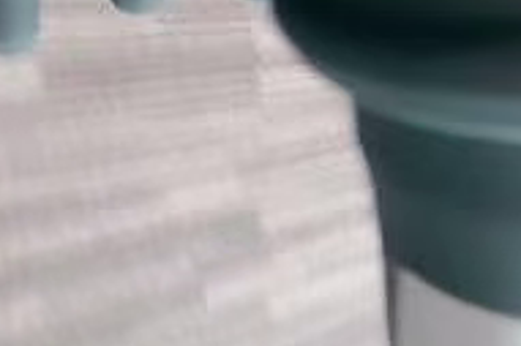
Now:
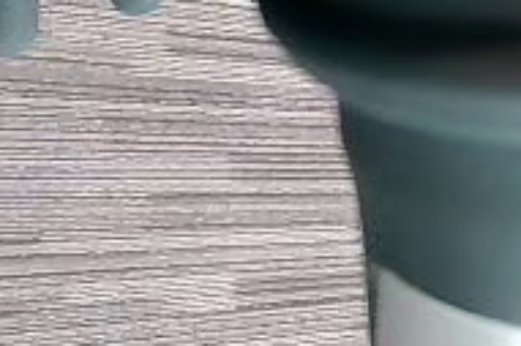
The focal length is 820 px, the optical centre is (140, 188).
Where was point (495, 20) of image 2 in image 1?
on the gripper
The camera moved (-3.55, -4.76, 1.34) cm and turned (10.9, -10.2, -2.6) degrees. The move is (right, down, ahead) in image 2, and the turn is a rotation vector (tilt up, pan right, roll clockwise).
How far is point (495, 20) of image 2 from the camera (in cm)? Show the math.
Same point in image 1: it moves with the camera, so can't triangulate
Depth ≈ 6.2 cm
